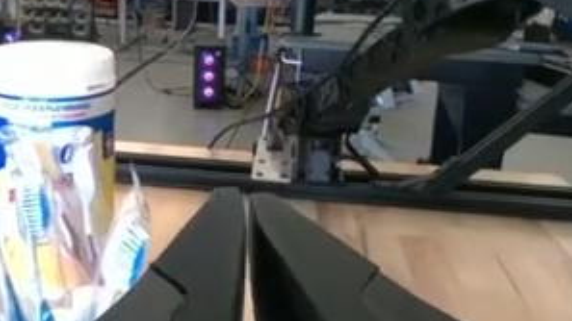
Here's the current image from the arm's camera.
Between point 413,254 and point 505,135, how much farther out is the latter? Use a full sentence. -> Point 505,135 is farther from the camera than point 413,254 by 0.114 meters.
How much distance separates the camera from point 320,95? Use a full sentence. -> Judging by eye, point 320,95 is 0.742 meters from the camera.
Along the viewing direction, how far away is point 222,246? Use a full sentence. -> From where the picture was taken, point 222,246 is about 0.083 meters away.
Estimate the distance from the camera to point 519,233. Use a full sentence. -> Measured from the camera, point 519,233 is 0.741 meters away.
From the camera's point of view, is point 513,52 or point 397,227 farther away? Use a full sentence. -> Between point 397,227 and point 513,52, the object deeper in the scene is point 513,52.
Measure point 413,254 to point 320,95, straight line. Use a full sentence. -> Point 413,254 and point 320,95 are 0.207 meters apart.
